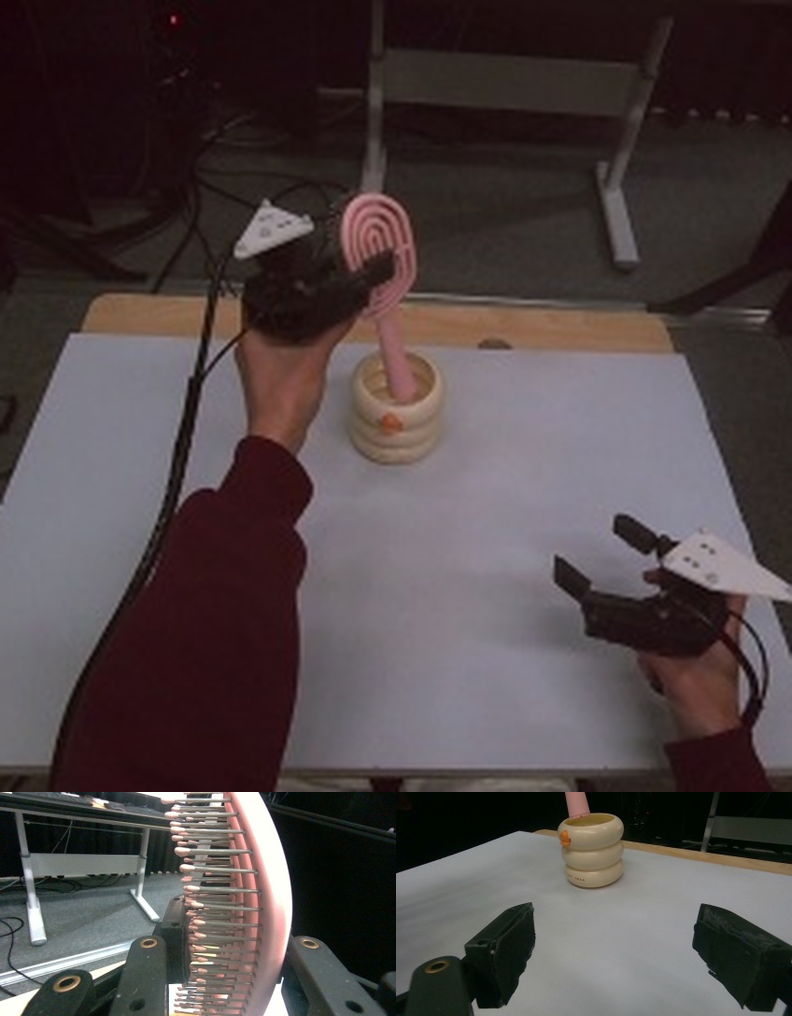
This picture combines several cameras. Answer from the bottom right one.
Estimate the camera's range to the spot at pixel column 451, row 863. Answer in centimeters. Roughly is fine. 49 cm
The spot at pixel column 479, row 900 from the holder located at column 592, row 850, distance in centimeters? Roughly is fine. 21 cm
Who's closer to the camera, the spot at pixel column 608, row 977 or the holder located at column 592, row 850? the spot at pixel column 608, row 977
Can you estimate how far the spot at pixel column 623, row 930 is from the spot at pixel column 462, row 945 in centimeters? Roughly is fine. 20 cm
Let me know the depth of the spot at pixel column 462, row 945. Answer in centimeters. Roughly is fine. 25 cm
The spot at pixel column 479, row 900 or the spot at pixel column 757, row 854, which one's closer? the spot at pixel column 479, row 900
